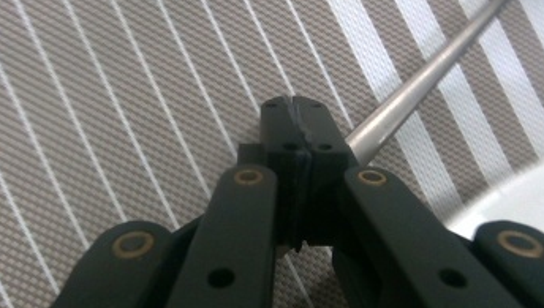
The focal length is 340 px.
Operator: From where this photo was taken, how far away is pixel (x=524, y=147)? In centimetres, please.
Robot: About 12.3 cm.
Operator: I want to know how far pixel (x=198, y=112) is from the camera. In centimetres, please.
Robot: About 10.7 cm.
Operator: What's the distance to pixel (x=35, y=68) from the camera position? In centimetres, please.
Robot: About 10.1 cm.
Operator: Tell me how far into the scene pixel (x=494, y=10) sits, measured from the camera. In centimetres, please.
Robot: About 12.5 cm.
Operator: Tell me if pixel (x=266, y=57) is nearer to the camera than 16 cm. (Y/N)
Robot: Y.
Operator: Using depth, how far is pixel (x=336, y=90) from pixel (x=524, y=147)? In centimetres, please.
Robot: About 7.2 cm.
